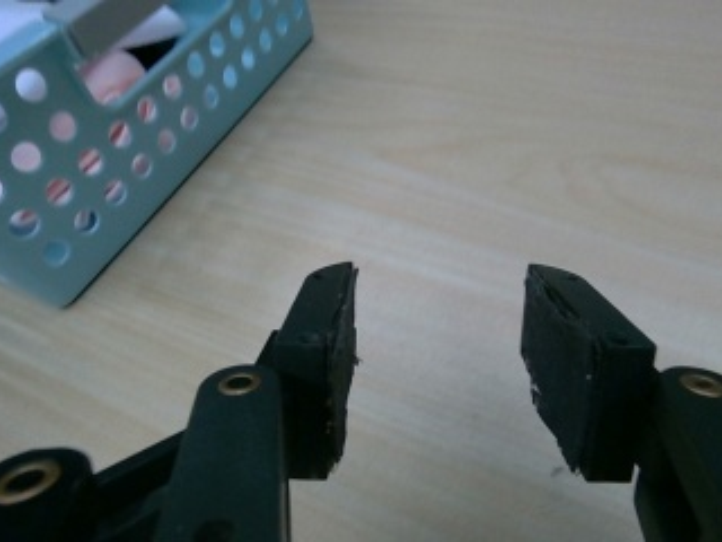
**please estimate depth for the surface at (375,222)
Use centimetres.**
approx. 19.0 cm

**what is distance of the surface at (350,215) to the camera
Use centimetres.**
approx. 19.5 cm

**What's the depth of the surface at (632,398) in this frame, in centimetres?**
approx. 6.8 cm

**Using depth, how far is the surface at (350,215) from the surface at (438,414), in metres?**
approx. 0.086 m

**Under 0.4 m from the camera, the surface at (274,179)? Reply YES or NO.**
YES

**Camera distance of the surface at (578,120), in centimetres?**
approx. 20.3 cm

